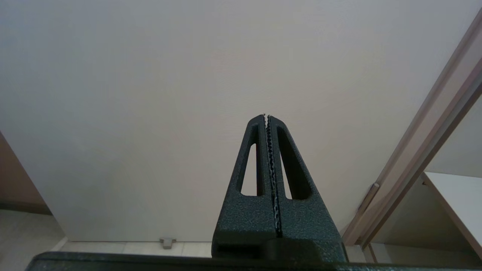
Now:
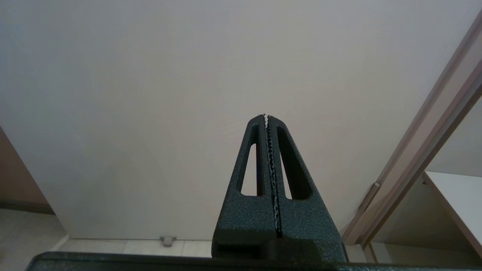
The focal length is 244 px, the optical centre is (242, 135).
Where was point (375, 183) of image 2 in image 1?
[375, 183]
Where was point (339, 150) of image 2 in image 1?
[338, 151]
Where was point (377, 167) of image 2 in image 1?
[377, 168]
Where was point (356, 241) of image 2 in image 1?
[356, 242]
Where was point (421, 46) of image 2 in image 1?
[420, 47]
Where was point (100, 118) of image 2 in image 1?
[98, 119]
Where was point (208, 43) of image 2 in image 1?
[206, 44]
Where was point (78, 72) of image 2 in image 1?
[77, 73]
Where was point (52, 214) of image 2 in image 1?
[51, 215]
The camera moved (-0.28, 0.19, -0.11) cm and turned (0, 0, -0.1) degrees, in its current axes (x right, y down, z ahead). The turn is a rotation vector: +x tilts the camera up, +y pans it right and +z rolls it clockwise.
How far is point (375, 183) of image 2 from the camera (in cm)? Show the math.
Same point in image 1: (375, 183)
Lens distortion: small
Corrected for the turn = (375, 183) rotated by (0, 0, 0.1) degrees = (375, 183)
Shift in x = 375 − 375 = 0 px, too small to triangulate
Depth ≈ 65.2 cm
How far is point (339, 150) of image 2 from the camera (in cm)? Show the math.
Same point in image 1: (338, 151)
Lens distortion: small
Corrected for the turn = (338, 151) rotated by (0, 0, 0.1) degrees = (338, 151)
Shift in x = 338 − 339 = -1 px, too small to triangulate
Depth ≈ 58.4 cm
